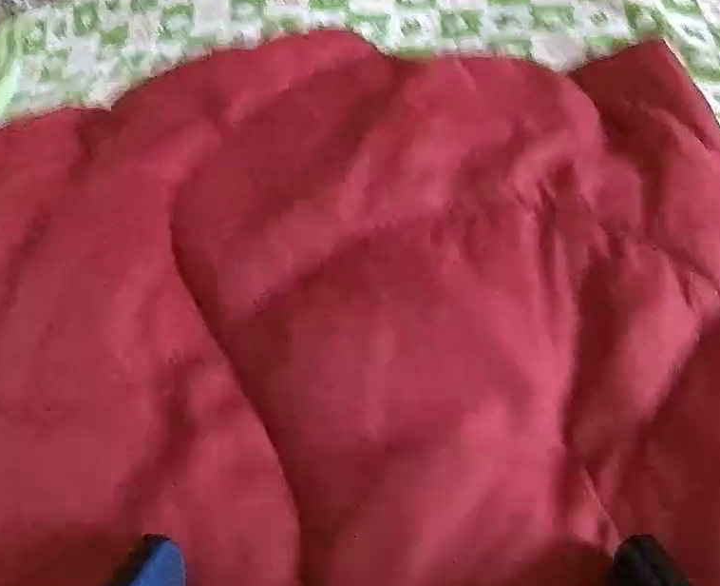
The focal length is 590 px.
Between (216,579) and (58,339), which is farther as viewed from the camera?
(58,339)

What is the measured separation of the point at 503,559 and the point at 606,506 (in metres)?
0.026

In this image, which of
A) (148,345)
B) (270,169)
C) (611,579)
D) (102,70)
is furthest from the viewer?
(102,70)

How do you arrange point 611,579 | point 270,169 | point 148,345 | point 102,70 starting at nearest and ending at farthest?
point 611,579
point 148,345
point 270,169
point 102,70

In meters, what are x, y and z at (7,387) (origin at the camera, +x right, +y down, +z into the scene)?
(-0.104, 0.024, 0.148)

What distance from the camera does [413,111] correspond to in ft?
0.611

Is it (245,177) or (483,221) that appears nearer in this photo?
(483,221)

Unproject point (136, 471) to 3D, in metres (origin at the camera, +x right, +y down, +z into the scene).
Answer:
(-0.054, 0.041, 0.128)

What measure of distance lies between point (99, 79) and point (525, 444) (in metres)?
0.575

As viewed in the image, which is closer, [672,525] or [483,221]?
[672,525]

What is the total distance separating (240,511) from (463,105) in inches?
5.72

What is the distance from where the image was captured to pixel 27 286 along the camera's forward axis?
17.1 cm

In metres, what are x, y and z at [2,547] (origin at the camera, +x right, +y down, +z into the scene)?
(-0.094, 0.061, 0.120)

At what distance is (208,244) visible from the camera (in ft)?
0.555

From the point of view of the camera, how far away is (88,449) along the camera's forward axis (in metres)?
0.133

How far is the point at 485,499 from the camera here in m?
0.112

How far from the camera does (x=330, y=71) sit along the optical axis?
23.5 centimetres

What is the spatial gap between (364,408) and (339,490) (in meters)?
0.019

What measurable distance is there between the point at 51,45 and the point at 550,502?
70.7cm

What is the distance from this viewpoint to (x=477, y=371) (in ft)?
0.421

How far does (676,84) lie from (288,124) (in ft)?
0.525

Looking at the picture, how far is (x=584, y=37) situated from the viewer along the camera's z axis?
16.73 inches

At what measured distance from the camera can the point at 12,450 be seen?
13.5 centimetres
